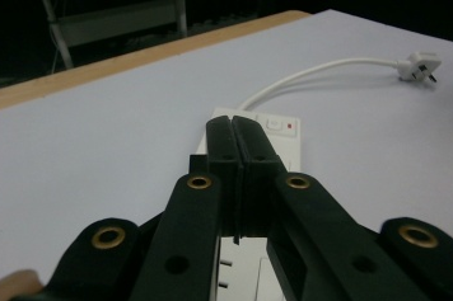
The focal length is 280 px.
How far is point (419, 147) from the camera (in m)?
0.27
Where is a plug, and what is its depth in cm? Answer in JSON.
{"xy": [416, 67], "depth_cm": 35.1}
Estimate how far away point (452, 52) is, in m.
0.44
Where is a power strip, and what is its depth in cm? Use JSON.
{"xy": [250, 287], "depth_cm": 15.3}
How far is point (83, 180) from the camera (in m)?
0.24
